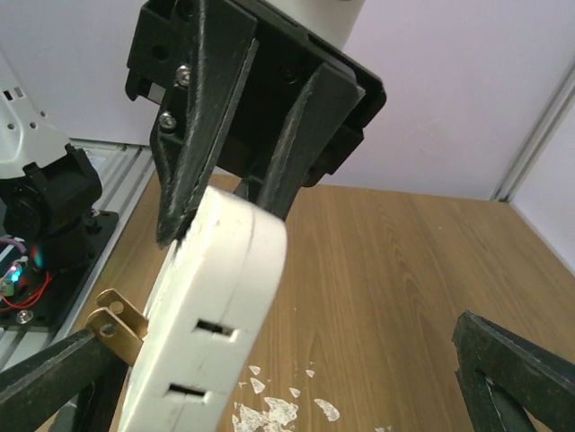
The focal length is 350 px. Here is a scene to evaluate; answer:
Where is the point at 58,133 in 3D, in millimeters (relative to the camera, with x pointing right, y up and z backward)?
(-231, 84, -350)

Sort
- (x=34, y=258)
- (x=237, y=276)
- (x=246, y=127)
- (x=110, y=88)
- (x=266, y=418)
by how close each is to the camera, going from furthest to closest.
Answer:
(x=110, y=88)
(x=34, y=258)
(x=266, y=418)
(x=246, y=127)
(x=237, y=276)

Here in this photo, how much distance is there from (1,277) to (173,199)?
416 millimetres

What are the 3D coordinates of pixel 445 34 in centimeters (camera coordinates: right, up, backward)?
(25.5, 29.7, -56.7)

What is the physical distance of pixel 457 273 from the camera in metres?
0.53

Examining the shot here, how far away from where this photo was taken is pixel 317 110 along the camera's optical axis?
0.383 feet

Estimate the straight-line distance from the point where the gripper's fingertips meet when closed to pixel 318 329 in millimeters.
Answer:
336

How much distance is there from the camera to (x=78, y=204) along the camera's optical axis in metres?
0.37

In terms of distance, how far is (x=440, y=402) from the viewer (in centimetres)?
36.3

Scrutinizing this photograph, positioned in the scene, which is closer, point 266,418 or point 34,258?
point 266,418

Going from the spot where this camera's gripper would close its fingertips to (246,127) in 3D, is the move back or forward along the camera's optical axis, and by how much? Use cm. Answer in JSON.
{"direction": "forward", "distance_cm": 5.9}

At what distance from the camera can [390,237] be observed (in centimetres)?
57.3

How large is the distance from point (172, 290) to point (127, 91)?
0.12m

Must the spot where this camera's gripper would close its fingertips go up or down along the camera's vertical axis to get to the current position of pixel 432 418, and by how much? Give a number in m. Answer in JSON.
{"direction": "down", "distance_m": 0.168}

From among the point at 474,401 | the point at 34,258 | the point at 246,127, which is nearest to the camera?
the point at 474,401

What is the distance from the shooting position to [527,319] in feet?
1.54

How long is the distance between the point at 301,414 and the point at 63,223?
1.009ft

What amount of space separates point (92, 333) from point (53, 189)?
1.077 ft

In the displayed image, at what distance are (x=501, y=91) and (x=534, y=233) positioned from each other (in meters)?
0.27

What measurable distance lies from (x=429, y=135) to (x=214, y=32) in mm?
651

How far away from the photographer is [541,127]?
0.66 meters

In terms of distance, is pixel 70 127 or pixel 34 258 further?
pixel 70 127

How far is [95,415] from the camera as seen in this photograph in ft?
0.27

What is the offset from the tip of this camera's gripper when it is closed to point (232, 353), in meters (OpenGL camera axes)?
(-0.011, 0.008, 0.031)

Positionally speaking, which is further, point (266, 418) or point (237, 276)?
point (266, 418)

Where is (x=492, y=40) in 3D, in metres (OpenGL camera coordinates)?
(0.337, 0.291, -0.574)

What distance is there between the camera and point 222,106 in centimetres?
10.0
